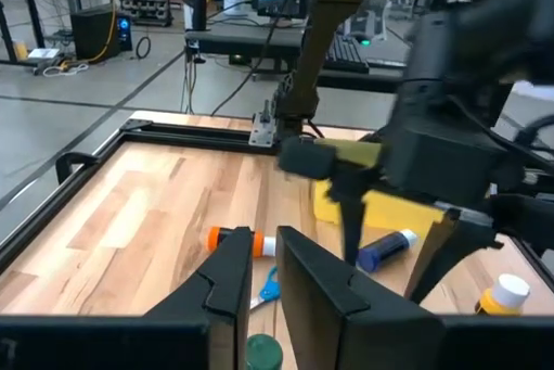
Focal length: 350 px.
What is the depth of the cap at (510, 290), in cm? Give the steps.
Physical span ≈ 3.2 cm
Opposite edges: (502, 305), (518, 277)
Apparent span = √((518 - 502)² + (305 - 277)²) = 32 px
Distance = focal length · physical span / apparent span = 350 · 3.2 / 32 = 35.0 cm
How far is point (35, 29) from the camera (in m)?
4.223
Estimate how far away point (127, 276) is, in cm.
46.6
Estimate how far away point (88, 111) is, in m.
3.117
